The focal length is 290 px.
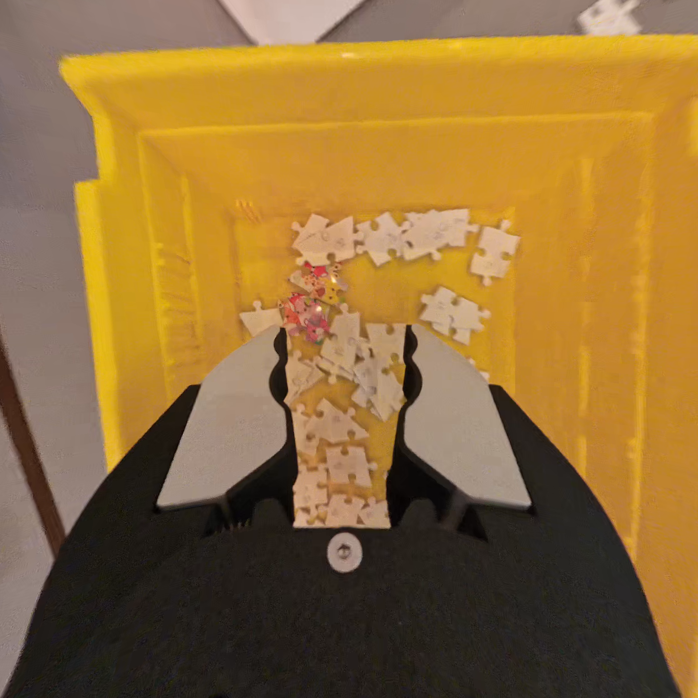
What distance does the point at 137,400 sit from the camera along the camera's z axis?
0.341ft

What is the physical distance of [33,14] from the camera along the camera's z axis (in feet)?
0.584

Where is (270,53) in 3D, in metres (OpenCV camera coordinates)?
(-0.024, -0.089, 0.089)

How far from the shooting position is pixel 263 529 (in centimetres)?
5.2

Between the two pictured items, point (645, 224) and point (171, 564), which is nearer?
point (171, 564)

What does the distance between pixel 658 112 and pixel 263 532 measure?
19.2 cm

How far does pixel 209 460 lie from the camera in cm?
6.8

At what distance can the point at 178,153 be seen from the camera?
12.4 cm

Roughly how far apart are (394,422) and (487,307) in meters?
0.100

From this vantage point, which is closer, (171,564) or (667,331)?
(171,564)

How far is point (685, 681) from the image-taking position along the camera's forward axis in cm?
11.7

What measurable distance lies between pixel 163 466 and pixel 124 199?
94 mm

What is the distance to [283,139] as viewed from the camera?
0.120 m

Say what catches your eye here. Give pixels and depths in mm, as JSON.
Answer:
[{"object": "yellow bin", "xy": [377, 113], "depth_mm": 111}]

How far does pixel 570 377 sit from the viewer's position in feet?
0.522

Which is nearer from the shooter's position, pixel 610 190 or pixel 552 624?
pixel 552 624

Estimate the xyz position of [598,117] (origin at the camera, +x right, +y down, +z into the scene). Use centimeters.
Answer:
(9.9, -9.1, 11.6)

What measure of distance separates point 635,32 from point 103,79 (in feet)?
0.974
